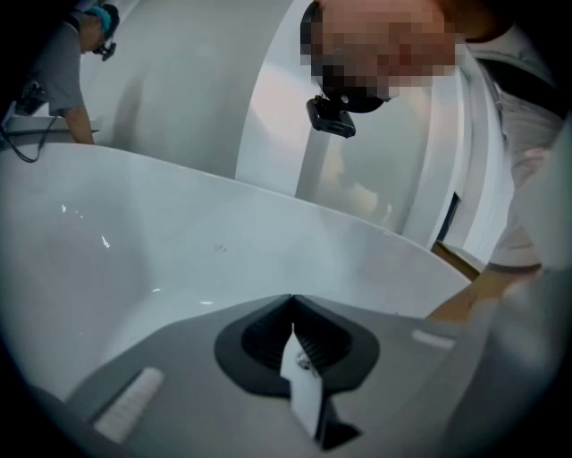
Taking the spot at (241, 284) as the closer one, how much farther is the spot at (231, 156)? Something like 72 mm.
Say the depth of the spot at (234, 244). It's roughly 384 mm from the lens.
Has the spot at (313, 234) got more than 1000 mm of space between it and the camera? no
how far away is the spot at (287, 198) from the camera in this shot The depth is 375 mm.
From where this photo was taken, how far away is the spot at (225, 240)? About 377 mm.
